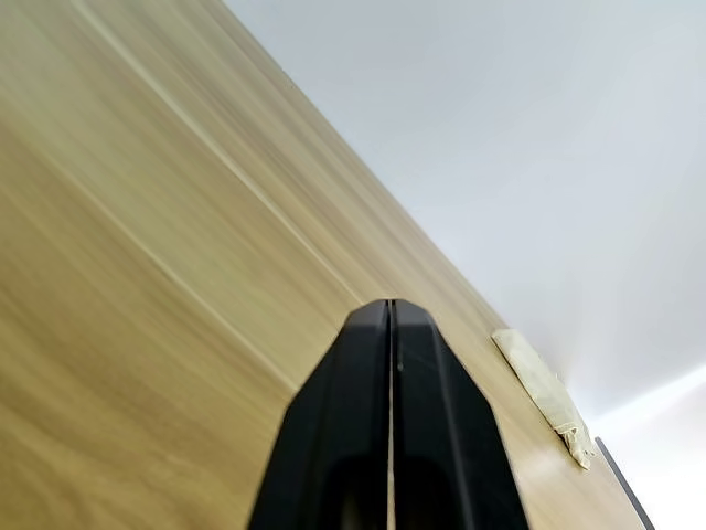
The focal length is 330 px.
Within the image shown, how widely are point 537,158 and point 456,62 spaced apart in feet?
0.671

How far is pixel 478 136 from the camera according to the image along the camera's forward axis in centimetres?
55.6

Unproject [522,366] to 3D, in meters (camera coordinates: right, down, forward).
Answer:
(0.255, 0.131, 0.522)

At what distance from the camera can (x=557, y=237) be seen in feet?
2.029

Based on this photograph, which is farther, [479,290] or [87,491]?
[479,290]

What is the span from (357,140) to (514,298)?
0.427 m

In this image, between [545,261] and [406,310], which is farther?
[545,261]

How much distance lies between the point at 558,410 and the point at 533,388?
0.049 m

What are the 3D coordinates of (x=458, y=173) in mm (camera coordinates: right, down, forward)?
(174, -188, 585)

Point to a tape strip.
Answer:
[539,387]

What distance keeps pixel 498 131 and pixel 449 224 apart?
0.167 meters

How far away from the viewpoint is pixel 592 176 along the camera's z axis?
0.571 metres

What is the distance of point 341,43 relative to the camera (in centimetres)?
49.9

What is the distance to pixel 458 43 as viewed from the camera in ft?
1.638

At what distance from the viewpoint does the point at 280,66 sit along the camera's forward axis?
20.18 inches

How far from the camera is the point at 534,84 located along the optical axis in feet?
1.713

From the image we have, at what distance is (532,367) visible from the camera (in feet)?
1.741

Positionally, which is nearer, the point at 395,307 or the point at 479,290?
the point at 395,307
